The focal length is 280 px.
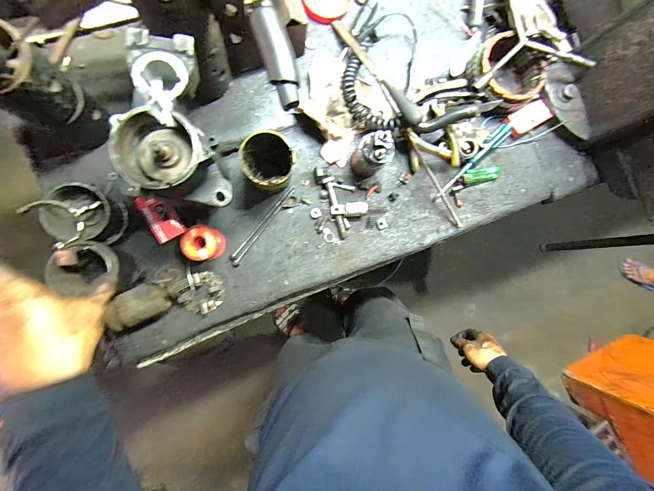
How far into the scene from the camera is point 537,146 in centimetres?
55.4

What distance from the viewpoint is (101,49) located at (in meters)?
0.462

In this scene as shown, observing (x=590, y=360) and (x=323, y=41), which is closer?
(x=323, y=41)

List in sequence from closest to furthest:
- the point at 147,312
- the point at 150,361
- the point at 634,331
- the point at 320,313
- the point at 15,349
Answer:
the point at 15,349 → the point at 147,312 → the point at 150,361 → the point at 320,313 → the point at 634,331

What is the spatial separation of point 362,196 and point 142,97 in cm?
35.1

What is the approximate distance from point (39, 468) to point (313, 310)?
0.984 metres

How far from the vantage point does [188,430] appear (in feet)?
3.821

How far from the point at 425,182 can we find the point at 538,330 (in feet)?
4.886

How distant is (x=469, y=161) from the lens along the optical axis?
20.83 inches

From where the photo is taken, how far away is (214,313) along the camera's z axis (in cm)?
48.3

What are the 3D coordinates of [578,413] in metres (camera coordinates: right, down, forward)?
(1.175, 0.785, 1.331)

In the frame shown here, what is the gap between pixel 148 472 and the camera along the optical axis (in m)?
1.061

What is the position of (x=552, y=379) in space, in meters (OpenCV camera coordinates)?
(1.149, 0.681, 1.451)

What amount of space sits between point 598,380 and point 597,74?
4.447 feet

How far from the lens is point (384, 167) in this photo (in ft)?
1.739

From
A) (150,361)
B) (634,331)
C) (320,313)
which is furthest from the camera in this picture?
(634,331)

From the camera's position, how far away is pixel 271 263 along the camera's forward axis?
50.5 cm

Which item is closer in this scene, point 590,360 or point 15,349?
point 15,349

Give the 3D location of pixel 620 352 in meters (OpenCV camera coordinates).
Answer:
(1.401, 0.509, 1.358)

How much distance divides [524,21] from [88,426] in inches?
31.63

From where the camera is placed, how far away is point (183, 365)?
113.9 cm

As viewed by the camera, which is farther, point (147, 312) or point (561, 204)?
point (561, 204)

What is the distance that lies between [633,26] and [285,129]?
21.54 inches
